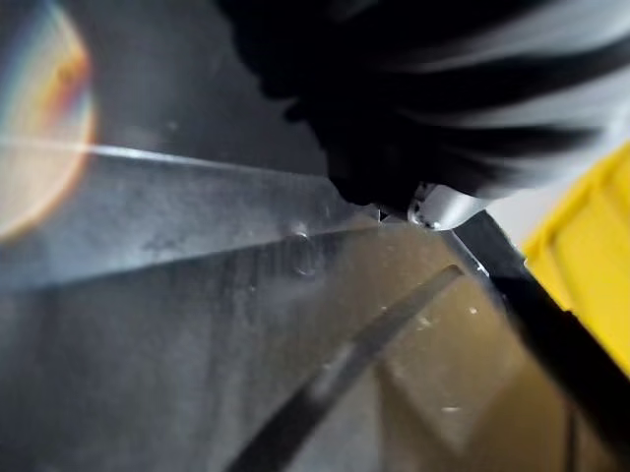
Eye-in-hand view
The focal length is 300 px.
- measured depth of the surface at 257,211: 8.6 centimeters.
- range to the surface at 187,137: 7.4 centimeters.
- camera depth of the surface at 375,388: 7.6 centimeters.
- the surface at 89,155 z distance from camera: 6.5 centimeters.
